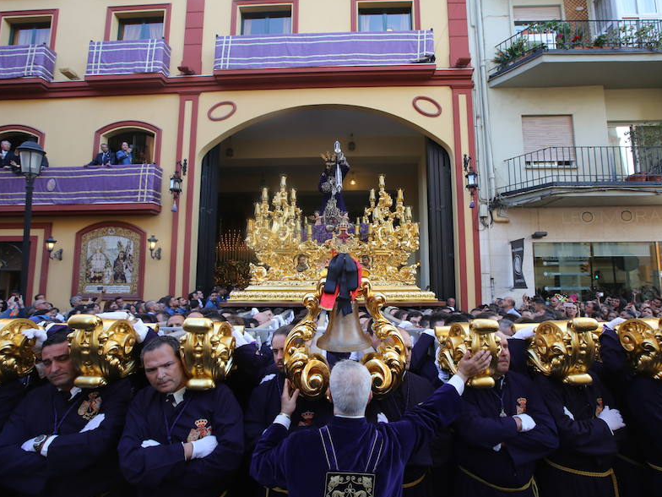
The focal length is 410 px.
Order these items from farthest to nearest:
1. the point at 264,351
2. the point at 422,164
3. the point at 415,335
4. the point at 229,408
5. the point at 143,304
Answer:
the point at 422,164 > the point at 143,304 > the point at 415,335 > the point at 264,351 > the point at 229,408

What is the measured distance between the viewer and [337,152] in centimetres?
950

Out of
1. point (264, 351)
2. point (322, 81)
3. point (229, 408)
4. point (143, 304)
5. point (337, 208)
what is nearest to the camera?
point (229, 408)

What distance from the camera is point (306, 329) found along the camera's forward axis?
243 centimetres

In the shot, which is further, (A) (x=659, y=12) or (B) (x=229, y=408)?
(A) (x=659, y=12)

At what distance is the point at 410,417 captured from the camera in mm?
2072

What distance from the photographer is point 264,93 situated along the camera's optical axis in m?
12.1

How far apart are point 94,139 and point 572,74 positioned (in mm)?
13947

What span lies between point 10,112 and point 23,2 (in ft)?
12.6

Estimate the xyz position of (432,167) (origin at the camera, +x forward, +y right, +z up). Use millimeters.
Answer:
(11841, 3011, 2378)

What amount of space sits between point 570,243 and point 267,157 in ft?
33.4

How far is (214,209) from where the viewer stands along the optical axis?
12184mm

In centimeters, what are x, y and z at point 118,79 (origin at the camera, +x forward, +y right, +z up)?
(1206, -616, 489)

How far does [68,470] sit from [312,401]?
1.39 m

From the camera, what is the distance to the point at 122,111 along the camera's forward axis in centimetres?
1244

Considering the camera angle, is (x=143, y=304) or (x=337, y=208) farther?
(x=337, y=208)

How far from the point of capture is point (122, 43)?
481 inches

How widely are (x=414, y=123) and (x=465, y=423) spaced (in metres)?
10.5

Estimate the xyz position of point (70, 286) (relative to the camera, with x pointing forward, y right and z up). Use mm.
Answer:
(11782, -7353, -1066)

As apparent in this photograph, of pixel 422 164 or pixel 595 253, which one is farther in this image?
pixel 422 164

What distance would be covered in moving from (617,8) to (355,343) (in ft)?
45.9

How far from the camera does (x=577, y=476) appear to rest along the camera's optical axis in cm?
261

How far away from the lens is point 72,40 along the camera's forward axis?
12994 millimetres
